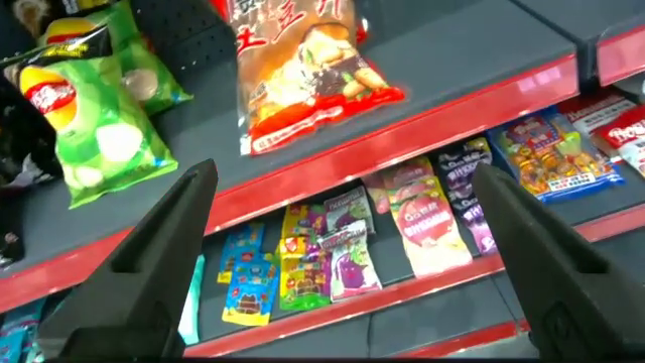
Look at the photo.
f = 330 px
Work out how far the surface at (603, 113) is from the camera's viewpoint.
687 millimetres.

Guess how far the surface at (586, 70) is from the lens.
312 millimetres.

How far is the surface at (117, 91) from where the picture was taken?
416 millimetres.

